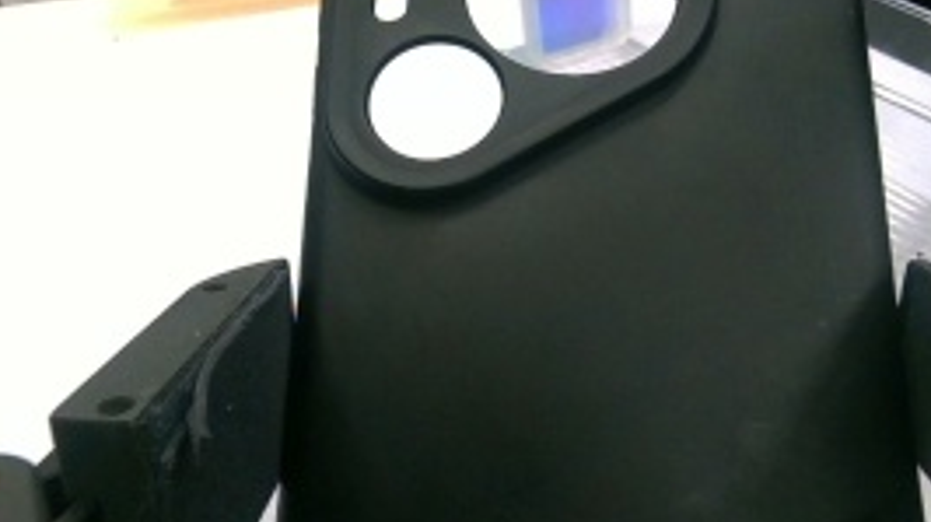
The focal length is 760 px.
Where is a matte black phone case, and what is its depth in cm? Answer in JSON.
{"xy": [600, 516], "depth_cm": 8.9}
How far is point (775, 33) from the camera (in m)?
0.101
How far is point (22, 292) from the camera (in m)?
0.225
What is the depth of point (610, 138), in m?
0.098
